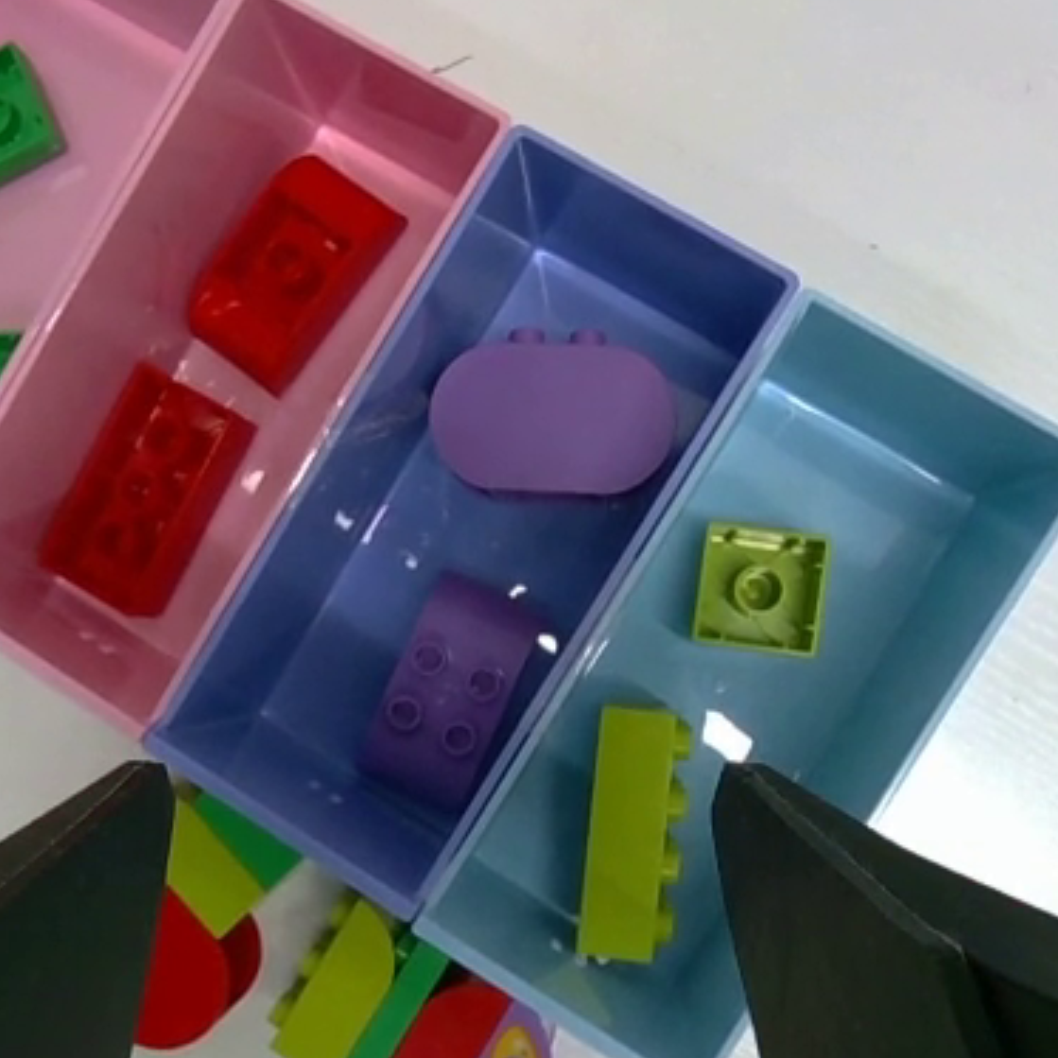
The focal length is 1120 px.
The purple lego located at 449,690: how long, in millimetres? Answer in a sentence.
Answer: The maximum extent of the purple lego located at 449,690 is roughly 60 mm.
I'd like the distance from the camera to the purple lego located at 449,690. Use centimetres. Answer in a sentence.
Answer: The purple lego located at 449,690 appears at a camera distance of 30.0 cm.
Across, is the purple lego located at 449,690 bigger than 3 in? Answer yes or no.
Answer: No.
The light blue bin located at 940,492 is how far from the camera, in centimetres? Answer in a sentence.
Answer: From the viewpoint of this photo, the light blue bin located at 940,492 is 30.2 cm away.
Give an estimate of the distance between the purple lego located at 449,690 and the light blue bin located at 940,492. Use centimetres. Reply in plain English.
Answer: Straight-line distance, the purple lego located at 449,690 to the light blue bin located at 940,492: 14.4 cm.
